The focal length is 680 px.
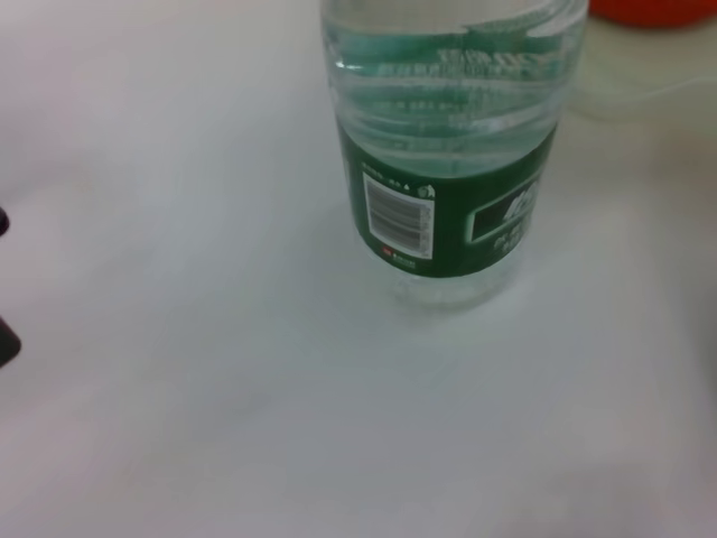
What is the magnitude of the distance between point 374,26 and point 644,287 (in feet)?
0.462

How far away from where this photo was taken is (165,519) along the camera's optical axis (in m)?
0.205

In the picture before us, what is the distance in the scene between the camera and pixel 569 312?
0.750 ft

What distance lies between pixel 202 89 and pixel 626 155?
0.564 ft

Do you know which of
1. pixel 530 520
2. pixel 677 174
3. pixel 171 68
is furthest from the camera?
pixel 171 68

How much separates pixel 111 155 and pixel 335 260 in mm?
104

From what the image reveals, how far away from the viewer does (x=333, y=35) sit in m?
0.150

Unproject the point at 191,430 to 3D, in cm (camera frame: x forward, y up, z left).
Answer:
(21.7, -5.1, 5.6)

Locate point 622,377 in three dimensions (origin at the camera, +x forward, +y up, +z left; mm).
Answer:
(217, -34, -81)

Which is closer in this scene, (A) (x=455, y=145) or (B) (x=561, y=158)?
(A) (x=455, y=145)

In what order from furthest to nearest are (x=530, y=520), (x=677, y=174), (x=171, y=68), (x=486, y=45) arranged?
(x=171, y=68) → (x=677, y=174) → (x=530, y=520) → (x=486, y=45)

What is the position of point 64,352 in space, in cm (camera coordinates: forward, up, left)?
(23.3, -2.8, 10.3)

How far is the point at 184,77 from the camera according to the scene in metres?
0.289

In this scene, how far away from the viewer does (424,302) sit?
233 millimetres

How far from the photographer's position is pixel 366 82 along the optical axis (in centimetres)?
15.0

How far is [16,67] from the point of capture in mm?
298

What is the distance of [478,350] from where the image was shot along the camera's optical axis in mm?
224

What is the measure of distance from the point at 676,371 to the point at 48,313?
21.2 centimetres

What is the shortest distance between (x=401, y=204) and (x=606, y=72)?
14.5 cm

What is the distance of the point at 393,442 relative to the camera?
0.212m

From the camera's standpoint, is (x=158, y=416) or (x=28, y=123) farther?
(x=28, y=123)

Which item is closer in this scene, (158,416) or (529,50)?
(529,50)
